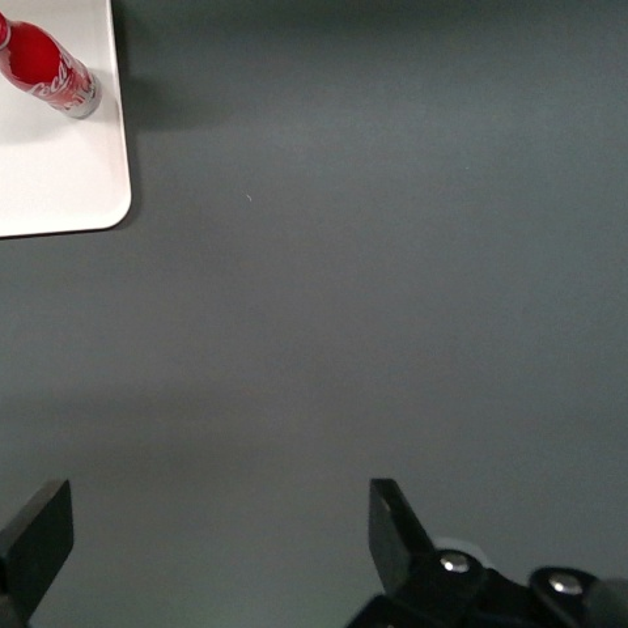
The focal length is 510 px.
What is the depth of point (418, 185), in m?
0.532
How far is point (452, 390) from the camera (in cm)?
56.8
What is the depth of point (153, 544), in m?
0.598
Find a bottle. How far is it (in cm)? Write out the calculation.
Position in the image: (35, 64)
Edges: (7, 80), (47, 34)
Apparent span = sqrt((47 - 7)^2 + (80 - 34)^2) = 61 px
Physical span ≈ 4.9 cm
Depth = focal length * physical span / apparent span = 510 * 4.9 / 61 = 41.0 cm
